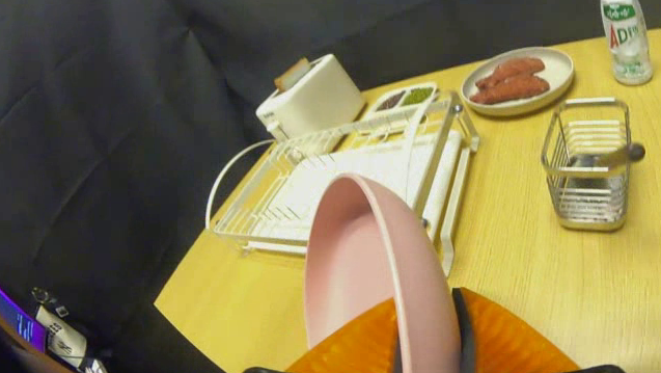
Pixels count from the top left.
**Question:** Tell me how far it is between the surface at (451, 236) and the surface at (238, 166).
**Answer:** Roughly 97.5 cm

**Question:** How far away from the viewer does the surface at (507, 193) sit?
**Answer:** Roughly 34.6 cm

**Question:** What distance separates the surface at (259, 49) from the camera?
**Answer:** Roughly 97.2 cm

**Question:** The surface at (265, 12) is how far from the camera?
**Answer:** Roughly 85.9 cm

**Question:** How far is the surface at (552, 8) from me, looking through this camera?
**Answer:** Roughly 47.6 cm

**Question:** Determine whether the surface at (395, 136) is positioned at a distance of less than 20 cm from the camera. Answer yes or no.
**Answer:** No

